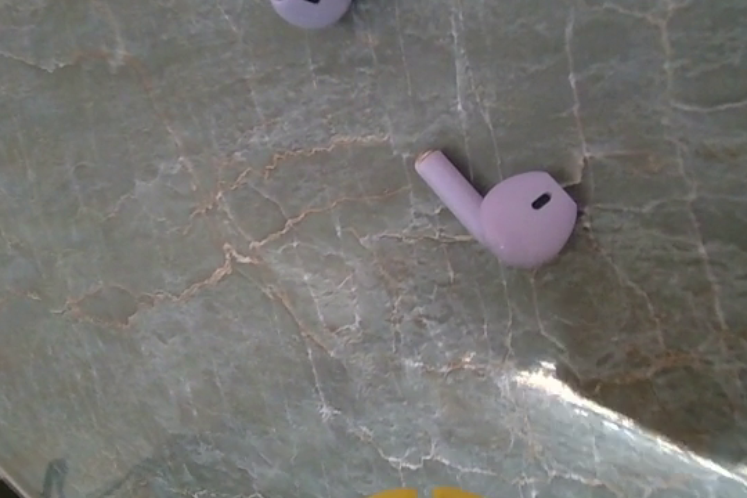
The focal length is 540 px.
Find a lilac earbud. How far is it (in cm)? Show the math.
Pixel: (311, 4)
Endpoints: (273, 4), (349, 4)
Span in pixels = 349 - 273 = 76 px
Real span ≈ 1.4 cm
Depth = focal length · real span / span in pixels = 540 · 1.4 / 76 = 9.9 cm
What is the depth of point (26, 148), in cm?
21.1
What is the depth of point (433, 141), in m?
0.107
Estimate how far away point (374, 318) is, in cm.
13.2
